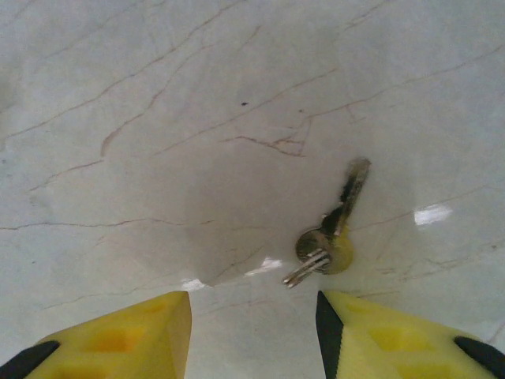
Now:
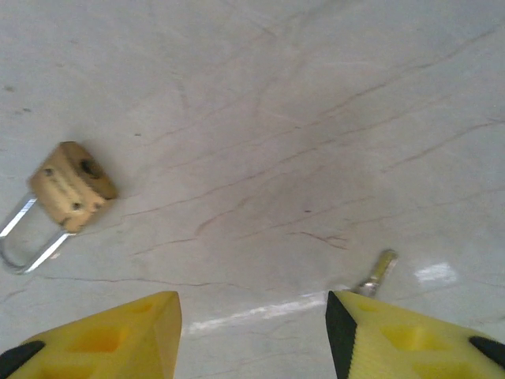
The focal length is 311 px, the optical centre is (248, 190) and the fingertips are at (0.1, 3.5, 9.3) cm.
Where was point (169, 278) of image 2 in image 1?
[79, 218]
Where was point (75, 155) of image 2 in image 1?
out of view
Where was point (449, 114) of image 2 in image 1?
out of view
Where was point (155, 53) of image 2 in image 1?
out of view
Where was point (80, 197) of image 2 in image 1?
out of view
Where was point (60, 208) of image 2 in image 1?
out of view
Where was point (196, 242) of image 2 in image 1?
[104, 165]
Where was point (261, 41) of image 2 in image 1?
out of view
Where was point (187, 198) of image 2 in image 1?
[79, 103]
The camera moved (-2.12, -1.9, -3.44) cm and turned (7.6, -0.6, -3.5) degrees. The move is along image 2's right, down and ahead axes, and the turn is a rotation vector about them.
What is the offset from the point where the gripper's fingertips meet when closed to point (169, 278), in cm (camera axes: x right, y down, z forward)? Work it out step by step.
In image 1: (79, 218)
Lens distortion: small
With the camera's turn undone = (79, 218) rotated by (-7.6, 0.6, 3.5) degrees = (77, 250)
Parallax in x = 77 - 169 = -92 px
Pixels from centre = 77 - 248 = -171 px
Depth = (focal length * move right - pixels from centre * move ahead) / parallax = (311 * (-2.12) - (-171) * (-3.44)) / (-92) = (-659.32 - 588.24) / (-92) = -1247.56 / (-92) = 13.6 cm
Right of the camera = (x - centre x) * depth / focal length = (169 - 248) * 13.6 / 311 = -3.5 cm
Down from the camera = (y - centre y) * depth / focal length = (278 - 190) * 13.6 / 311 = 3.8 cm
Offset = (right, down, depth) - fingertips = (-3.5, 3.8, 13.6) - (0.1, 3.5, 9.3) = (-3.6, 0.3, 4.3) cm
Between the fingers? no
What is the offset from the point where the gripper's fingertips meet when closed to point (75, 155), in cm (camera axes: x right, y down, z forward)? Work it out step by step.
In image 1: out of view, so can't triangulate
Depth: about 12.3 cm
Right of the camera = (x - centre x) * depth / focal length = (75 - 248) * 12.3 / 311 = -6.8 cm
Down from the camera = (y - centre y) * depth / focal length = (155 - 190) * 12.3 / 311 = -1.4 cm
Offset = (right, down, depth) - fingertips = (-6.8, -1.4, 12.3) - (0.1, 3.5, 9.3) = (-6.9, -4.9, 3.0) cm
Between the fingers? no
